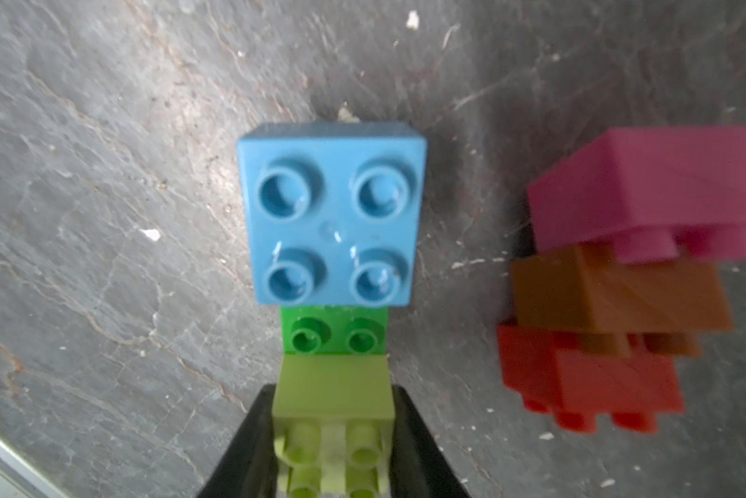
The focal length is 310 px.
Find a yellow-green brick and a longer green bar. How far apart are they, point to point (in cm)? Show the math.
Yellow-green brick: at (334, 388), depth ≈ 8.3 cm
Longer green bar: at (334, 332), depth ≈ 9.1 cm
Difference in the image plane ≈ 1.2 cm
Depth difference = 9.1 - 8.3 = 0.8 cm
Total distance = sqrt(difference in the image plane^2 + depth difference^2) = sqrt(1.2^2 + 0.8^2) = 1.4 cm
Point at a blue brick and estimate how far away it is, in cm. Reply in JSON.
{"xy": [332, 212], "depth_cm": 5.6}
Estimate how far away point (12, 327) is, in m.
0.118
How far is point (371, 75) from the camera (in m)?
0.082
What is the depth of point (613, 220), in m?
0.063
